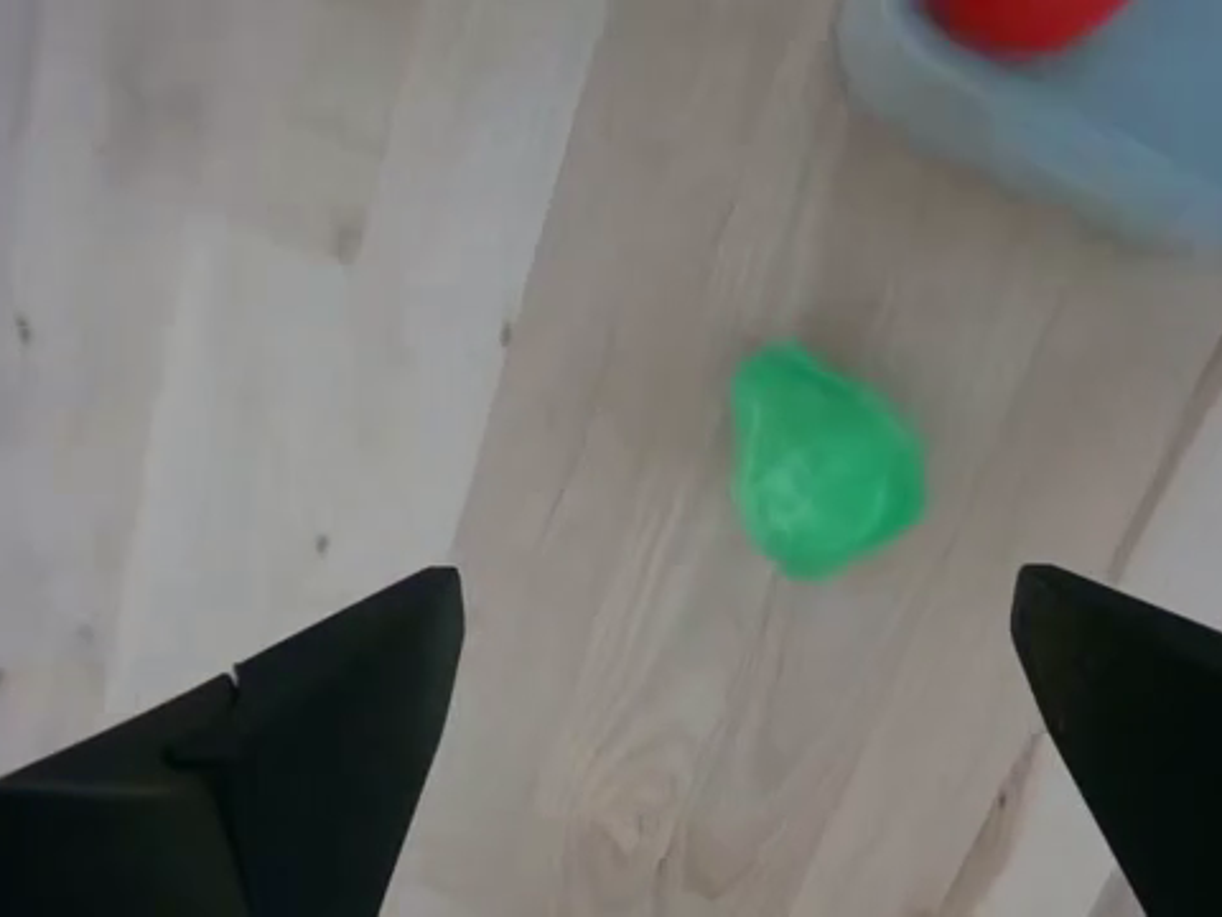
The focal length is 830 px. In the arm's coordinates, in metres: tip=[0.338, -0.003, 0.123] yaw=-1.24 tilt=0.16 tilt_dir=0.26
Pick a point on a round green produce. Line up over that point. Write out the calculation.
Round green produce: at (831, 454)
Going straight down, the gripper lands at: (703, 447)
Offset right in the image ≈ 0.028 m
Offset up in the image ≈ 0.005 m
Image right, in the arm's axes = (cos(yaw), sin(yaw)) = (cos(-1.24), sin(-1.24)) = (0.325, -0.946)
Image up, in the arm's axes = (-sin(yaw), cos(yaw)) = (0.946, 0.325)
Move = offset right × image right + offset up × image up = 0.028 × (0.325, -0.946) + 0.005 × (0.946, 0.325) = (0.014, -0.025) m
New position = tip + move = (0.338, -0.003) + (0.014, -0.025) = (0.352, -0.028) m
Length of the move = √(0.014² + (-0.025)²) = 0.029 m
Lined up already (within 0.02 m)? 0.029 ≥ 0.02, so no
